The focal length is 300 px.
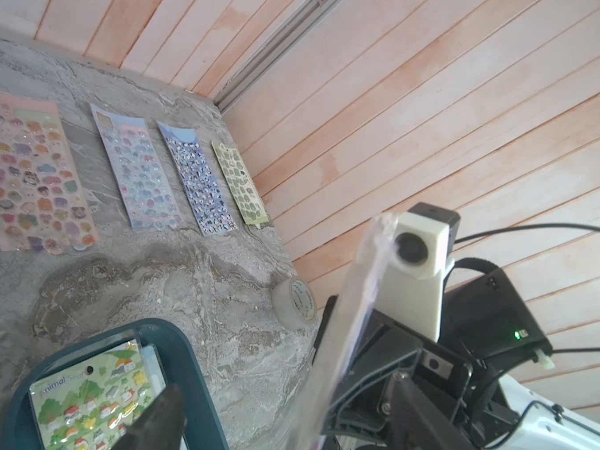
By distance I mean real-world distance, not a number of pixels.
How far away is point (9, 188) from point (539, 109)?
80.8cm

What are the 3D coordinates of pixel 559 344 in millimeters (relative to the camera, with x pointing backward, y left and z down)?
(-604, -506, 218)

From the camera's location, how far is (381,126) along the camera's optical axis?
66.9 cm

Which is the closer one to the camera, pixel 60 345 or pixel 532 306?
pixel 60 345

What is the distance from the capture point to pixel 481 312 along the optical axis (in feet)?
0.826

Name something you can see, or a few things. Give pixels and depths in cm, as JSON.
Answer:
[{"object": "dark teal box", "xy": [192, 368], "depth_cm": 32.7}, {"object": "green animal sheet", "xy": [86, 412], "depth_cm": 27.3}]

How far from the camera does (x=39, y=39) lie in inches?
16.78

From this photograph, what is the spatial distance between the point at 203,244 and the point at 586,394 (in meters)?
0.770

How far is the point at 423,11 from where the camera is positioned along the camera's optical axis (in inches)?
23.88

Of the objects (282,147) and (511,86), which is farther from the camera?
(282,147)

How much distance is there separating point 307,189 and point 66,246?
519 millimetres

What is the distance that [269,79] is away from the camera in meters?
0.744

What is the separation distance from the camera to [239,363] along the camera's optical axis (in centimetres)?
45.9

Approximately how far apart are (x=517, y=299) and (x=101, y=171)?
49.1cm

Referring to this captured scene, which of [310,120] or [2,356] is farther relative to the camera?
[310,120]

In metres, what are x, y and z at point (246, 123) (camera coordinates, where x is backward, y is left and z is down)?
(-0.783, 0.143, -0.251)

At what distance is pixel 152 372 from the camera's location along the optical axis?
1.074 ft

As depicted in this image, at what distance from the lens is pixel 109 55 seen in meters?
0.510
